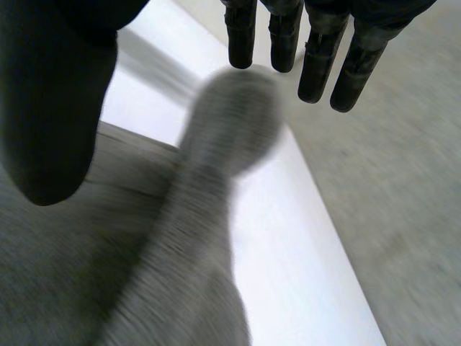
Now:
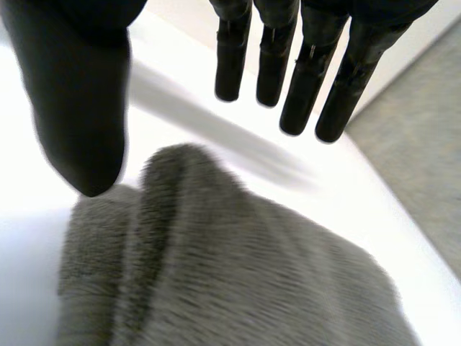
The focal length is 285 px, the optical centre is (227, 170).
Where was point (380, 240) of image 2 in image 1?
[269, 175]
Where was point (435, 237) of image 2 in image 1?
[320, 182]
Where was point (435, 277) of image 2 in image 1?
[308, 209]
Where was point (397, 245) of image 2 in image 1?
[284, 182]
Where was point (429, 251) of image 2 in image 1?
[312, 192]
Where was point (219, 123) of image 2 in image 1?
[133, 48]
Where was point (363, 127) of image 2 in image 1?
[285, 82]
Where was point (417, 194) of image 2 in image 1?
[315, 147]
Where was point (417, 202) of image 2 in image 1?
[313, 153]
